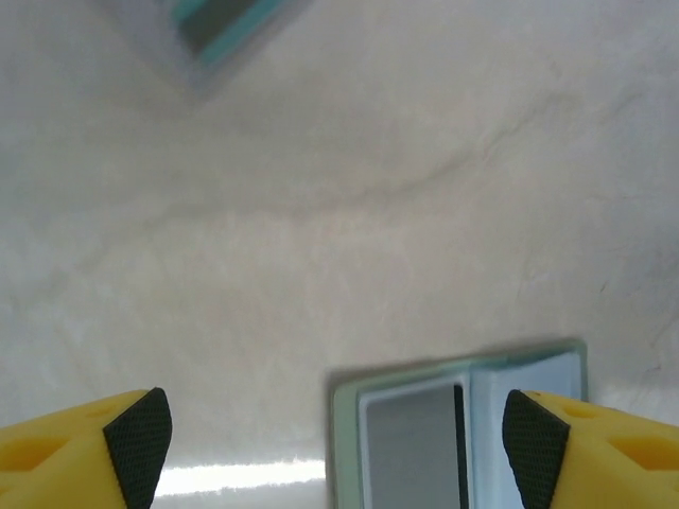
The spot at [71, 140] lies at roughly 155 mm from the camera.
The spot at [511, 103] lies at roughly 220 mm from the camera.
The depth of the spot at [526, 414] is 83 mm.
